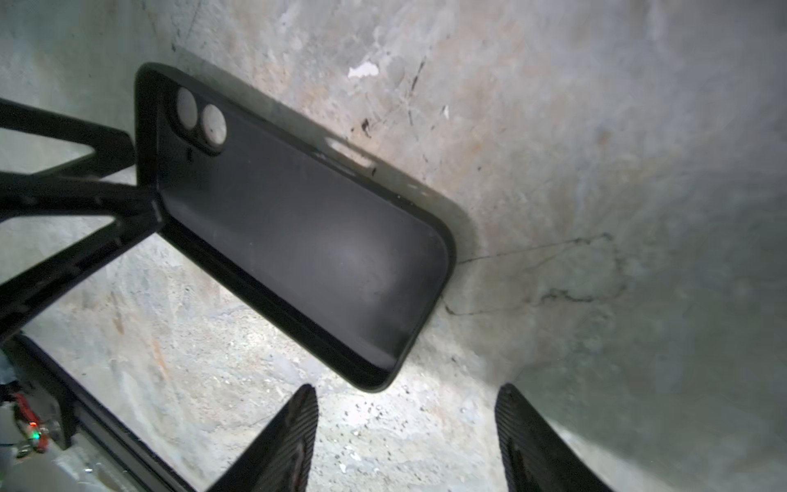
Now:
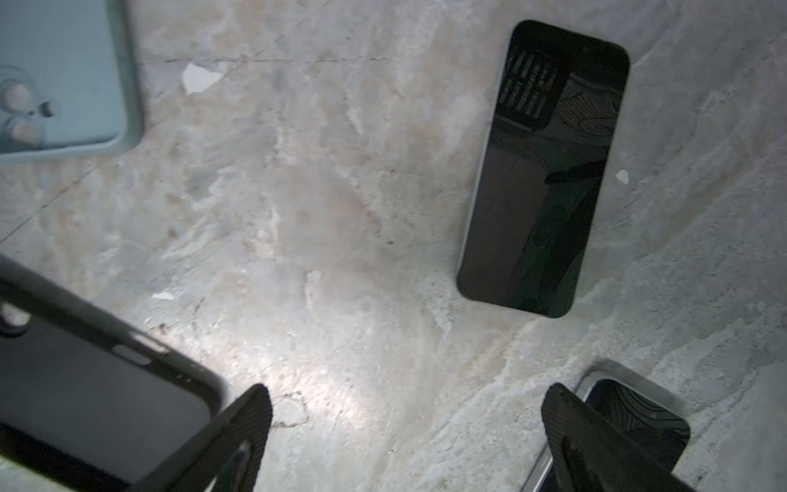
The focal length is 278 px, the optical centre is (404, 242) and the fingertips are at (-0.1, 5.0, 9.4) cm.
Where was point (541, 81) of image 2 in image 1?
out of view
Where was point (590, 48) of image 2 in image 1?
out of view
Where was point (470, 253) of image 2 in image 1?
out of view
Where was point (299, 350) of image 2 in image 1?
[616, 147]
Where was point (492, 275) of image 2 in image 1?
out of view
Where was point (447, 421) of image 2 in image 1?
out of view
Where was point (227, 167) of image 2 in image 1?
out of view
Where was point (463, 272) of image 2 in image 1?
out of view
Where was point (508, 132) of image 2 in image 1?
out of view
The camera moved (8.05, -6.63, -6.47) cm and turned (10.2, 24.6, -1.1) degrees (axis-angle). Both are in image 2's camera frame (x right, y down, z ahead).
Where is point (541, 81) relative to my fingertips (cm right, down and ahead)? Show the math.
Same point in image 1: out of view, so can't triangulate
Depth ≈ 15.0 cm
Right of the camera ≈ 7.4 cm
Down from the camera ≈ -8.1 cm
From the fingertips = (right, down, depth) − fingertips = (7.4, -8.1, 15.0) − (-0.1, 5.0, 9.4) = (7.5, -13.1, 5.6) cm
Is that point where the fingertips would close? no
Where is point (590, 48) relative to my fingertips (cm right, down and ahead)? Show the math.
Same point in image 1: out of view, so can't triangulate
Depth ≈ 14.9 cm
Right of the camera ≈ 10.0 cm
Down from the camera ≈ -9.8 cm
From the fingertips = (right, down, depth) − fingertips = (10.0, -9.8, 14.9) − (-0.1, 5.0, 9.4) = (10.1, -14.8, 5.5) cm
Is that point where the fingertips would close? no
